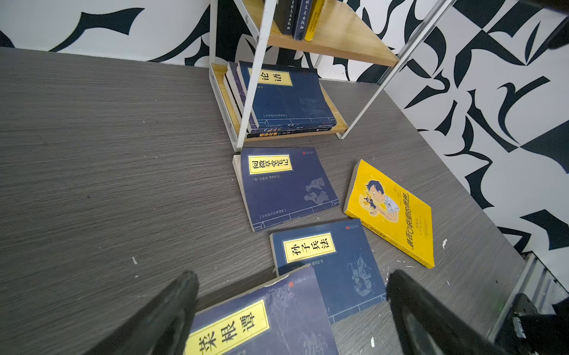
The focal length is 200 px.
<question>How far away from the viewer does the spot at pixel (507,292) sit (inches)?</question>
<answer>About 18.2 inches from the camera.</answer>
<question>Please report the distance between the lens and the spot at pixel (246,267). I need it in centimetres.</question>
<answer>28.3 centimetres, roughly.</answer>
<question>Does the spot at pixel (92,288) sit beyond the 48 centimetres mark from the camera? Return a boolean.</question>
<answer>false</answer>
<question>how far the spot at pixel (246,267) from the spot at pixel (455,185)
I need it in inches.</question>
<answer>Around 27.2 inches.</answer>
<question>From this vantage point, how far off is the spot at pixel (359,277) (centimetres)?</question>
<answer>Somewhere near 33.0 centimetres.</answer>
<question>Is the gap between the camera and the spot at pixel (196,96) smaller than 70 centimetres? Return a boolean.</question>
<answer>true</answer>
